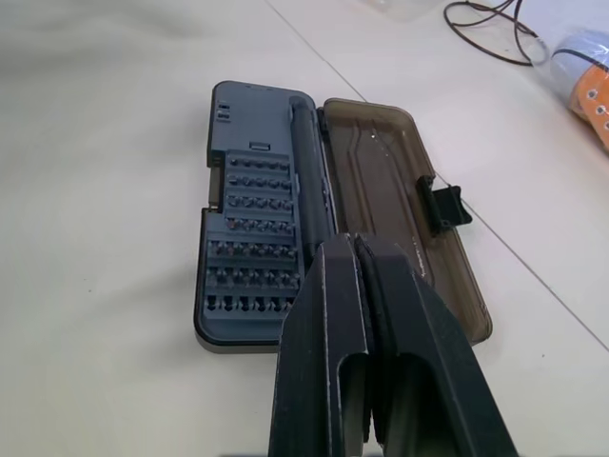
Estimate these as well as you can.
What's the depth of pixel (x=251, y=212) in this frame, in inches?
Around 8.5 in.
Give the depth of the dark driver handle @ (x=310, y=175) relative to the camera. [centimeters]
Around 23.9 cm.
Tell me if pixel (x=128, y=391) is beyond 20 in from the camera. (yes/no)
No.
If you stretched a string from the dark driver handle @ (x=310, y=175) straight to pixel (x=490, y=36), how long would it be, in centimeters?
Around 44.0 cm.
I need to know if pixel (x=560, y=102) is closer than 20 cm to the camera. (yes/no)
No.
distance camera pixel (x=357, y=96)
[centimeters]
Around 35.5 cm.
